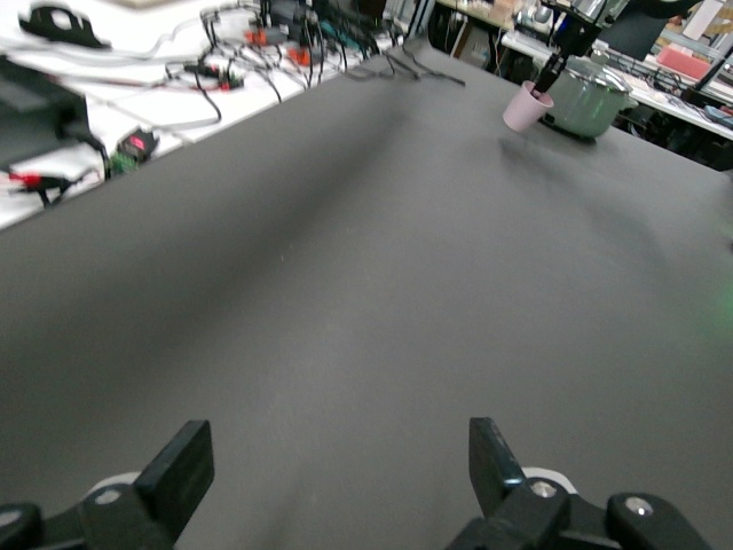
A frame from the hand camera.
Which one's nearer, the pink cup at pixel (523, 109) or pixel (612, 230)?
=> pixel (612, 230)
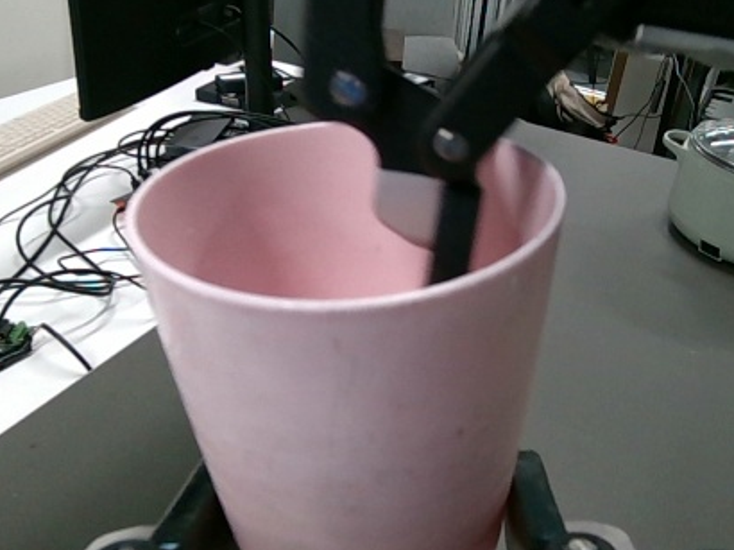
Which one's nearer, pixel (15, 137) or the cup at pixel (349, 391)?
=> the cup at pixel (349, 391)
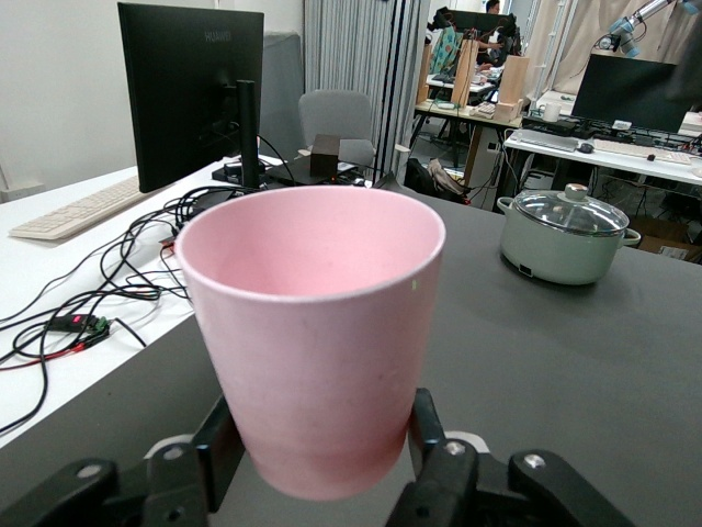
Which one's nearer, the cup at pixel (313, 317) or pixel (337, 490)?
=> the cup at pixel (313, 317)
